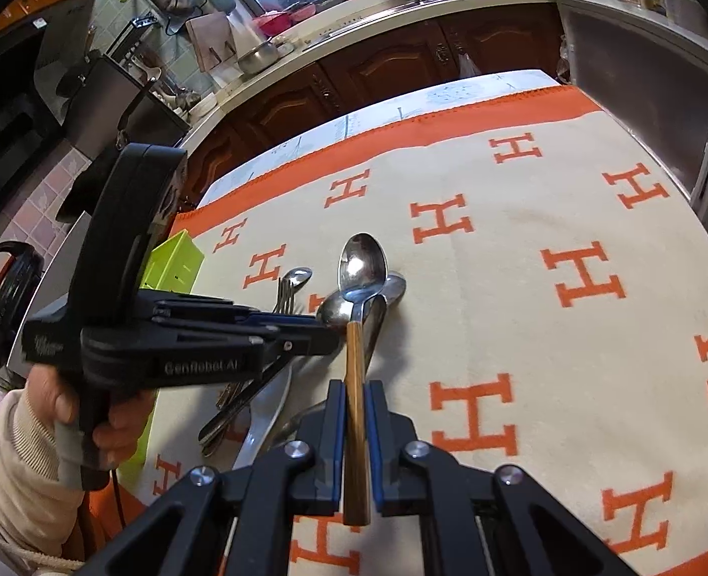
Measured from the camera, the surface at 521,139 is 240 mm away.
Measured from the camera, the surface at 302,398 is 192 mm away.
Measured from the camera, the surface at 180,288 is 336 mm away.
Measured from the camera, the surface at 552,417 is 120 mm away.
Measured from the camera, the surface at 590,418 is 109 mm away.
Measured from the camera, the surface at 425,267 is 209 mm away.
The estimated depth of the surface at 373,370 from the camera is 182 mm.
The distance separating the surface at 425,267 and the surface at 590,418 is roughly 144 mm.
